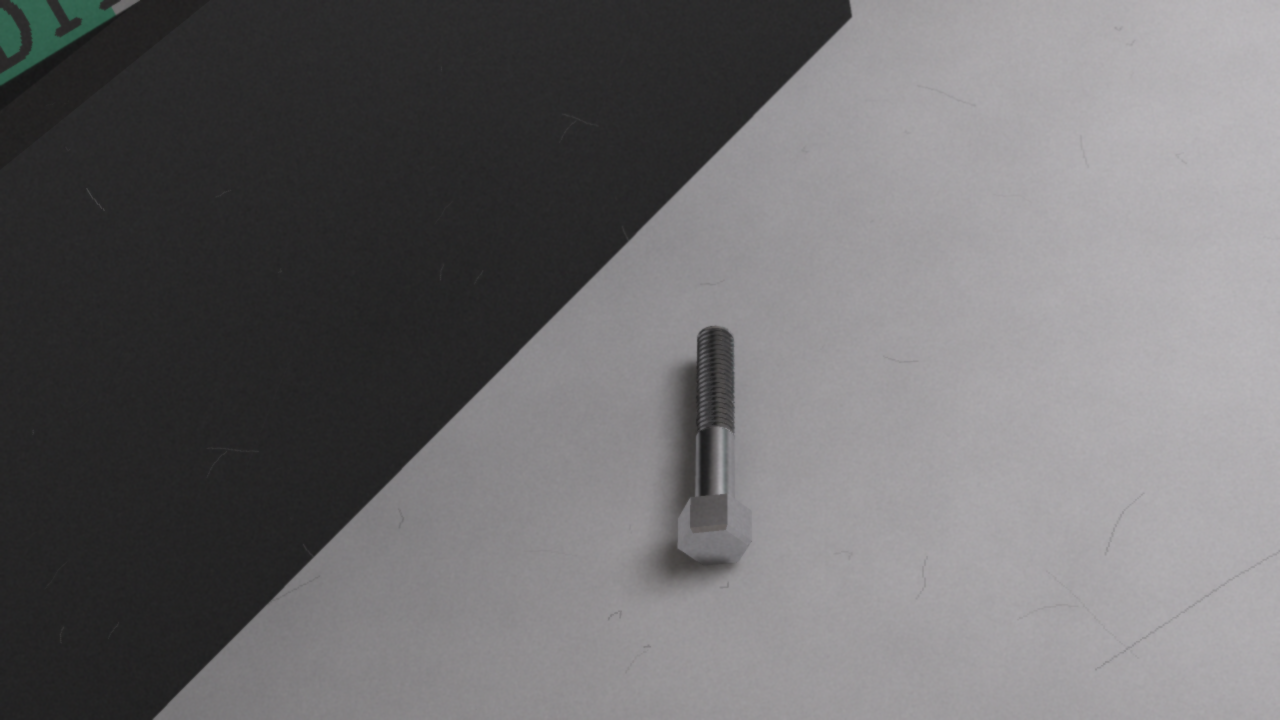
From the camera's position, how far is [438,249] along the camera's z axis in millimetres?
369

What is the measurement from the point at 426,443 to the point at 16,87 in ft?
0.629

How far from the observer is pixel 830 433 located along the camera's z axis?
37.0 centimetres

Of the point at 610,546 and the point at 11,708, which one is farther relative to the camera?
the point at 610,546

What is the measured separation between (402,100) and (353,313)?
0.043 m

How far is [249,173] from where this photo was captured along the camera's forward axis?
1.062ft

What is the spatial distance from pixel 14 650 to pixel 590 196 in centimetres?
15.2

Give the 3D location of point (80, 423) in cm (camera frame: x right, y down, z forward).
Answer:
(-9.6, 1.1, 31.7)

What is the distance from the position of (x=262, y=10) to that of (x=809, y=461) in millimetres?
137

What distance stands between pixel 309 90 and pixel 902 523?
137 millimetres

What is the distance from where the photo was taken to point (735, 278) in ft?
1.322

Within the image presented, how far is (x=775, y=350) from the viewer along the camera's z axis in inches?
15.24

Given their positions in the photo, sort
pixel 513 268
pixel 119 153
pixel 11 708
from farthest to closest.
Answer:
1. pixel 513 268
2. pixel 11 708
3. pixel 119 153

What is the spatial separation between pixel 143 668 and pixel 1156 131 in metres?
0.241

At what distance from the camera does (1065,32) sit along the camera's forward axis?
17.00 inches

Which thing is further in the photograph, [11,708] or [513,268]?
[513,268]

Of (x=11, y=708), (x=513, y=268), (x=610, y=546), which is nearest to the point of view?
(x=11, y=708)

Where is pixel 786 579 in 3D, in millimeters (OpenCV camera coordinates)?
(28, 42, 349)

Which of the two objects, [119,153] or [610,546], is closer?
[119,153]

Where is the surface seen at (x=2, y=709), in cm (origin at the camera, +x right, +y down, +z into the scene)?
(-11.4, 6.2, 32.9)

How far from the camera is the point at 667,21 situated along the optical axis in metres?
0.397

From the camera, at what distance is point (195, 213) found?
1.043 feet

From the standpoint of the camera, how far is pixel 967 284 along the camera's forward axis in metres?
0.388
